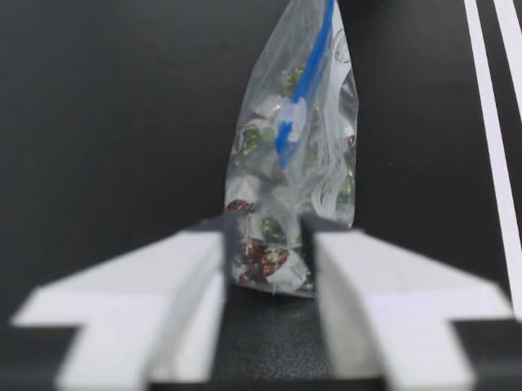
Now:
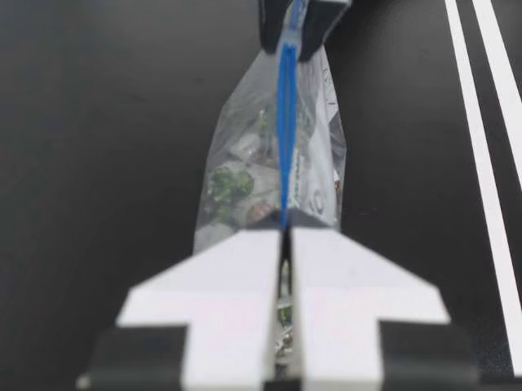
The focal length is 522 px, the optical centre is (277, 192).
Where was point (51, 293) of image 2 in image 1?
[100, 236]
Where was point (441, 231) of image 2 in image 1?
[450, 183]
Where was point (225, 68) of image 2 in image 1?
[248, 35]
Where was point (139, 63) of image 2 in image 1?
[168, 31]
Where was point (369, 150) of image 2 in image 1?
[383, 109]
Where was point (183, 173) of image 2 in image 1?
[212, 131]
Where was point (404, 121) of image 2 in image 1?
[417, 83]
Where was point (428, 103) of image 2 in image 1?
[440, 65]
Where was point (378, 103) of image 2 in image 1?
[392, 65]
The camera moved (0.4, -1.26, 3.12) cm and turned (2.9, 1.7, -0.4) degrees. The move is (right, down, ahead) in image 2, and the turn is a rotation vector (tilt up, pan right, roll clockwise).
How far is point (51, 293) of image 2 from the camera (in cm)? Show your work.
Match in image 1: (100, 236)
Lens distortion: small
Without the rotation = (100, 236) rotated by (-2.9, -1.7, 0.4) degrees = (81, 262)
Shift in y = 262 − 293 = -31 px
Pixels from centre = 262 − 192 = 70 px
Depth = (focal length × move down − pixels from centre × move ahead) / shift = (522 × (-1.26) − 70 × 3.12) / (-31) = (-657.72 − 218.4) / (-31) = -876.12 / (-31) = 28.3 cm
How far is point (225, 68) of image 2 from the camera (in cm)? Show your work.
Match in image 1: (248, 35)
Lens distortion: small
Without the rotation = (248, 35) rotated by (-2.9, -1.7, 0.4) degrees = (234, 63)
Shift in x = 234 − 225 = 9 px, too small to triangulate
Depth ≈ 40.3 cm
